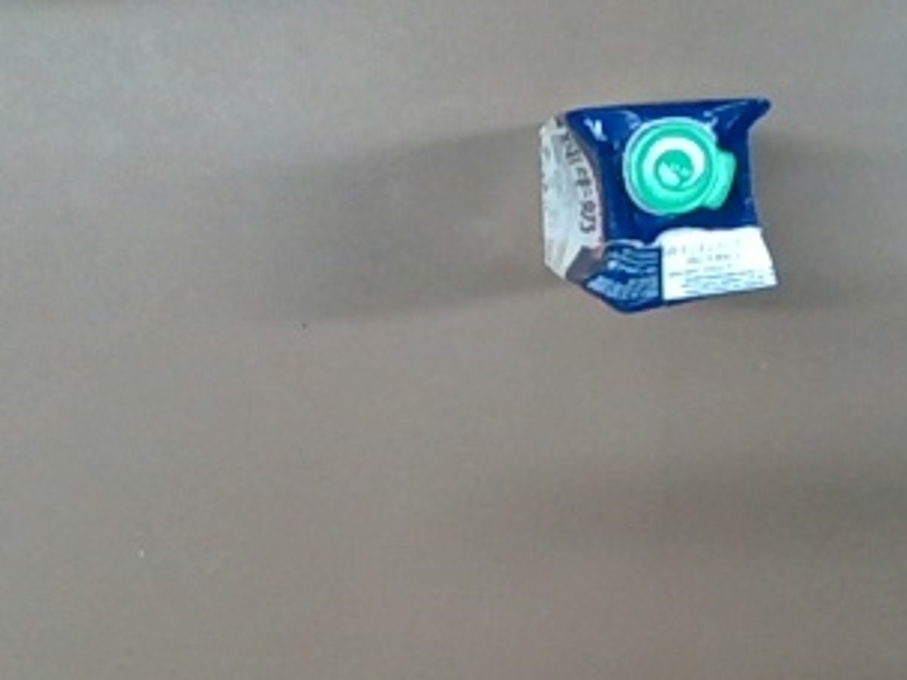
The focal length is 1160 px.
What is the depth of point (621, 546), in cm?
63.4
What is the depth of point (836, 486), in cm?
62.6
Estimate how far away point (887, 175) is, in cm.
58.9
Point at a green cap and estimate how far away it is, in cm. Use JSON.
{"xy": [680, 175], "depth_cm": 39.5}
